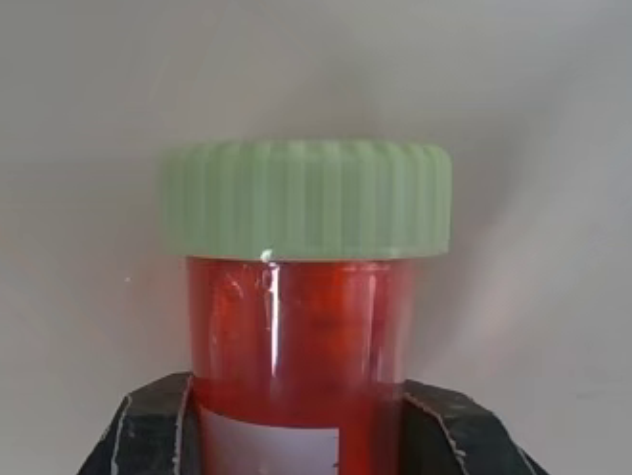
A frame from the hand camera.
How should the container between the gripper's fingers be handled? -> Grip it gently around its body and keep it upright to avoid crushing or spilling it.
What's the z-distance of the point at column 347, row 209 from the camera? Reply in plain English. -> The point at column 347, row 209 sits 7.9cm from the camera.
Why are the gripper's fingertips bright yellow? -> They are not yellow; they are black or dark grey.
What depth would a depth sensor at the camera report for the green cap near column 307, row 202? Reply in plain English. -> The green cap near column 307, row 202 sits 7.8cm from the camera.
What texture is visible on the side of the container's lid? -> Vertical ridges.
